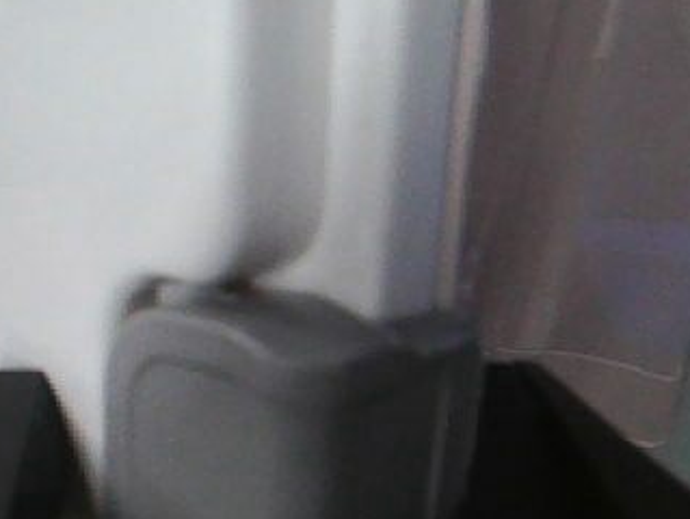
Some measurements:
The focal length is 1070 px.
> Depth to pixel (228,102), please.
About 8.3 centimetres
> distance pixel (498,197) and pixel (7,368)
About 5.9 centimetres
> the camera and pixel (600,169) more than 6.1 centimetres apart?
Yes
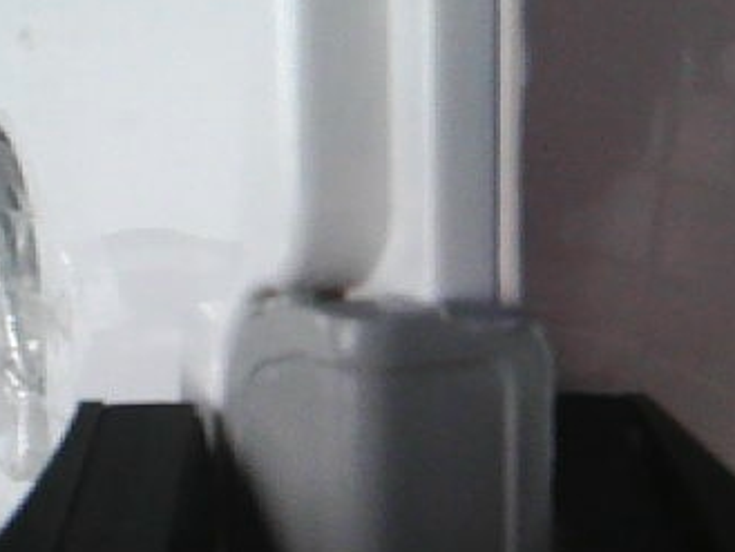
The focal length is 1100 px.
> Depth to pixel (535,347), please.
About 9.3 centimetres
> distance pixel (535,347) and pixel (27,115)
About 9.6 centimetres
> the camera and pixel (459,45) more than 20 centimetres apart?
No
